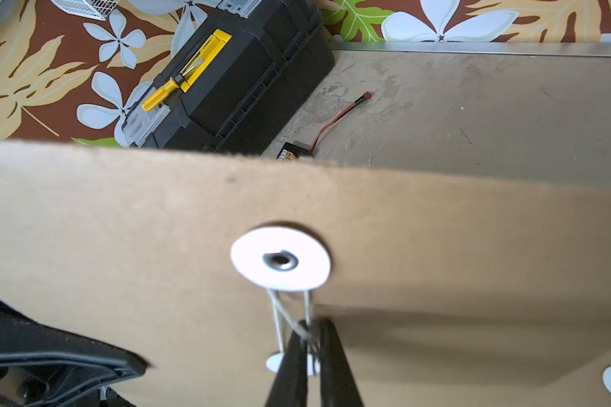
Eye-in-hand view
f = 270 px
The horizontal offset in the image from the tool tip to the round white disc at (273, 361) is 1.1cm left.
